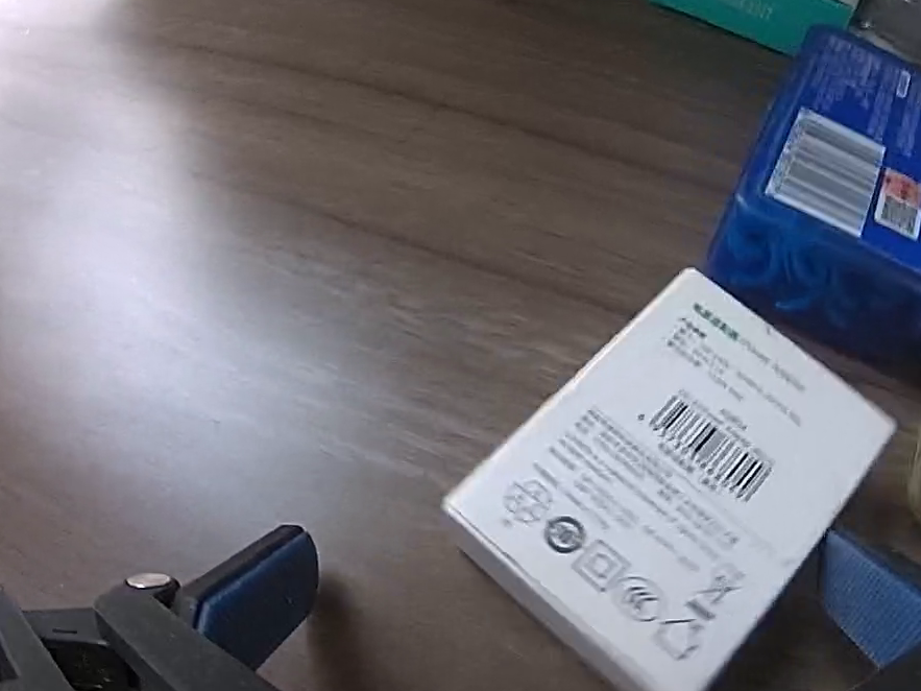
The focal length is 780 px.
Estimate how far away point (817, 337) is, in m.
0.188
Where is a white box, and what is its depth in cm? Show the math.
Position in the image: (646, 516)
Opposite edges: (564, 387), (787, 582)
Size in pixels = √((787 - 564)² + (582 - 387)²) = 296 px
Actual size ≈ 5.6 cm
Depth = focal length · actual size / size in pixels = 780 · 5.6 / 296 = 14.8 cm
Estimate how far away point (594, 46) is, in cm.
23.9
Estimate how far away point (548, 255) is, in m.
0.196
